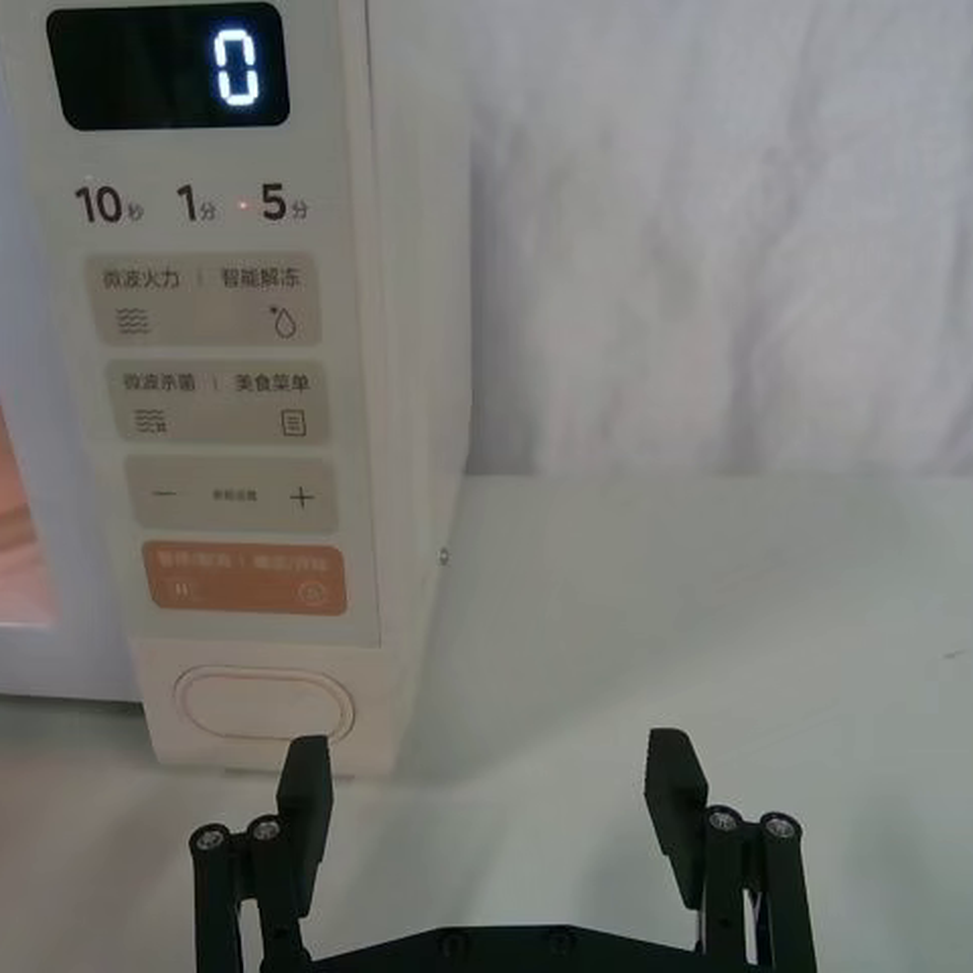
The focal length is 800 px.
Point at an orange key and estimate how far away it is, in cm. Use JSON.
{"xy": [244, 580], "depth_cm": 22.5}
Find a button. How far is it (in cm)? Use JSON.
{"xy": [264, 706], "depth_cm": 24.5}
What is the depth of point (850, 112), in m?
0.469
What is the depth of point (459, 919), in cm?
22.6
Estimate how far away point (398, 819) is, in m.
0.258
